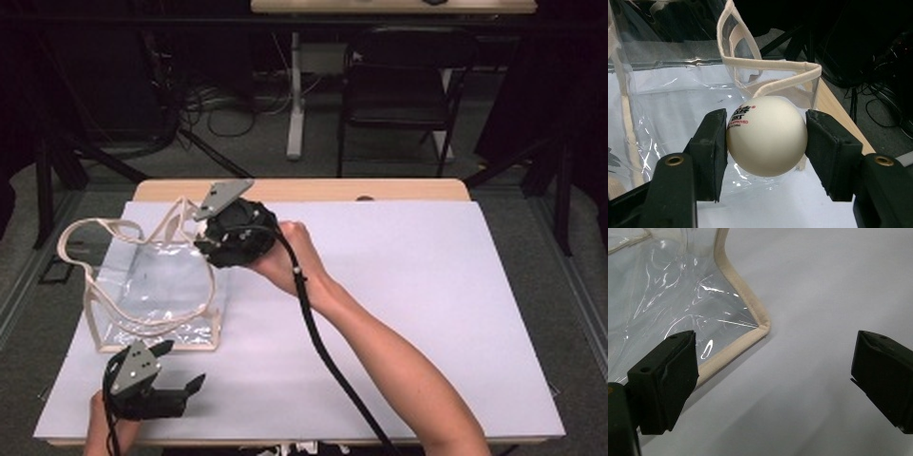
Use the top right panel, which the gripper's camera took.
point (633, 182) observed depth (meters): 0.263
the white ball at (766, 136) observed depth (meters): 0.085
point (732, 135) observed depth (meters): 0.091
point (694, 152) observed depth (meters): 0.070
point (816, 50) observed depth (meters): 1.540
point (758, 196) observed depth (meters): 0.307
